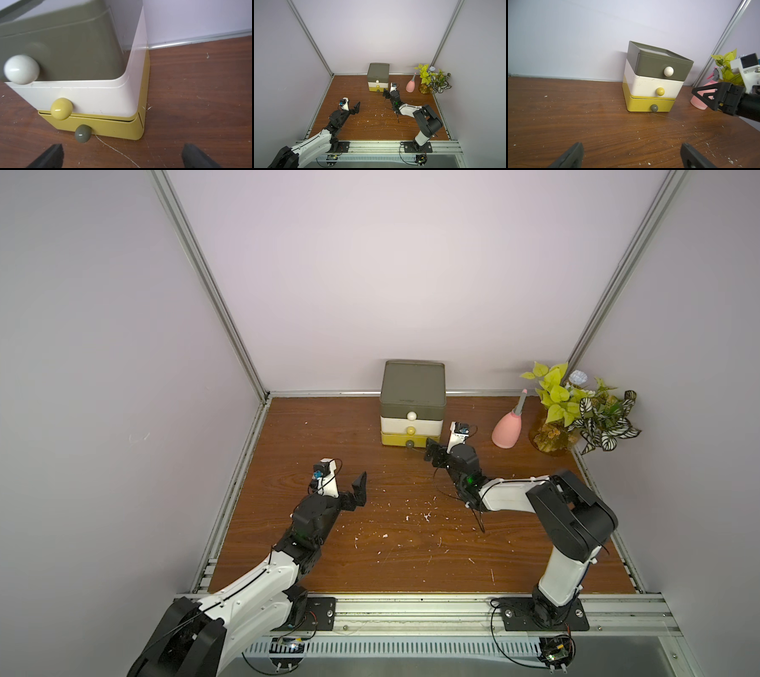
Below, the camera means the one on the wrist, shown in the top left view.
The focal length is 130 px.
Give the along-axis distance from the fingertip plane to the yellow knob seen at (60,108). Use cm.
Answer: 7.7
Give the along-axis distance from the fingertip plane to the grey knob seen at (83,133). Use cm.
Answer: 9.6
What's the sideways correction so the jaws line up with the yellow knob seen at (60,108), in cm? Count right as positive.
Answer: -7.8
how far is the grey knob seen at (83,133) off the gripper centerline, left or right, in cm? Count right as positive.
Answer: -6.0
